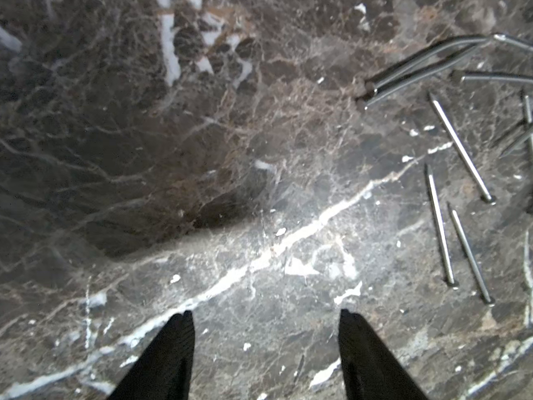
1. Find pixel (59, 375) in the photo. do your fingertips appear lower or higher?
higher
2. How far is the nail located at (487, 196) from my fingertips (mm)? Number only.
149
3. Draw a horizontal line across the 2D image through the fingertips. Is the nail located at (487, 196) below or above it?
above
